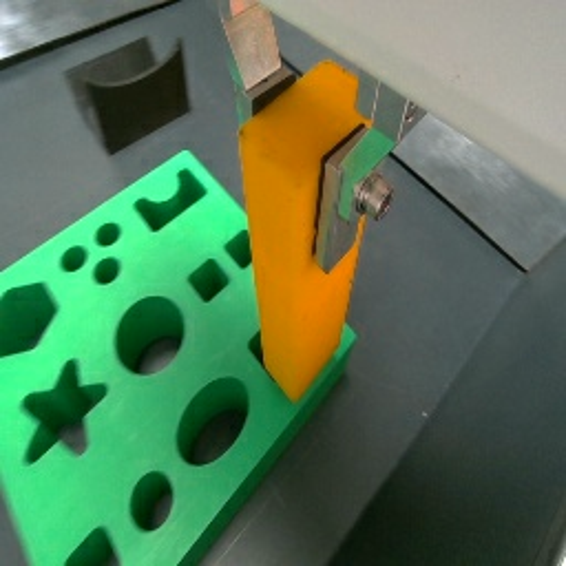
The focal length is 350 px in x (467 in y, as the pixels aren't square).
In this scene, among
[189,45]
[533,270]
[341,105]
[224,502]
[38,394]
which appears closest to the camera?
[341,105]

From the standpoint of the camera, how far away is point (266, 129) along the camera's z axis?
122 mm

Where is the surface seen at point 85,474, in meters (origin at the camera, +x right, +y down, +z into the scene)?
(-0.122, 0.090, 0.219)

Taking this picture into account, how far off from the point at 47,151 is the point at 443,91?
0.487 m

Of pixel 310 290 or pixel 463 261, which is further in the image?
pixel 463 261

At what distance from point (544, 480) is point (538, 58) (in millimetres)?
156

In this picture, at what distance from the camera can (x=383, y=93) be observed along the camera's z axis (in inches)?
3.83

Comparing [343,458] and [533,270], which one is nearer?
[343,458]

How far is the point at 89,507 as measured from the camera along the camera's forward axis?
21.0cm

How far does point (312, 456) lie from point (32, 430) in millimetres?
202

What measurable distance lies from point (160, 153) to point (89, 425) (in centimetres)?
28.2

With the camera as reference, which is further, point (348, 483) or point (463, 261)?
point (463, 261)

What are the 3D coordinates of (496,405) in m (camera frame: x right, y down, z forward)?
(0.147, 0.060, 0.229)

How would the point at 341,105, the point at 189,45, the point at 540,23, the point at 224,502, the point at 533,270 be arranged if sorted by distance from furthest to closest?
the point at 189,45 > the point at 533,270 > the point at 224,502 > the point at 341,105 > the point at 540,23

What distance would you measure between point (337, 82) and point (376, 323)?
0.236m

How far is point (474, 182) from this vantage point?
401mm

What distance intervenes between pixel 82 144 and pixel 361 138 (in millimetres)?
431

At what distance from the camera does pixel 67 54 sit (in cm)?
52.6

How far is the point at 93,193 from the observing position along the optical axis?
39.7 centimetres

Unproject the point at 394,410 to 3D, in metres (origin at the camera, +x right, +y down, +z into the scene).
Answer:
(0.103, 0.081, 0.300)

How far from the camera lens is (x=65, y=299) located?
0.274m

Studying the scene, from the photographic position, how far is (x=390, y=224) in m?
0.400

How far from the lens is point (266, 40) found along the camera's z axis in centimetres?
12.4
